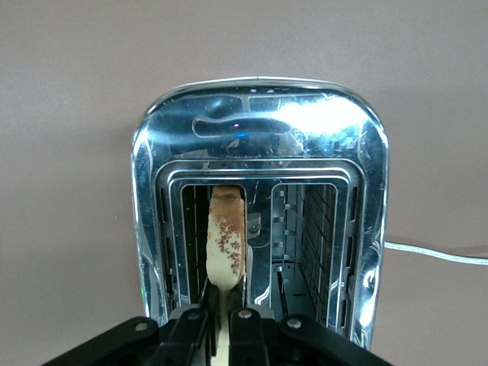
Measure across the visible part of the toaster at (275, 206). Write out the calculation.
Real size ≈ 15.0 cm
Edge pixels: (132, 190), (385, 219)
Apparent size = √((385 - 132)² + (219 - 190)²) = 255 px
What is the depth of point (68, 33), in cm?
31.1
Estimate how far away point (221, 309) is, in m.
0.146
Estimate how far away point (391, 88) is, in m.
0.320
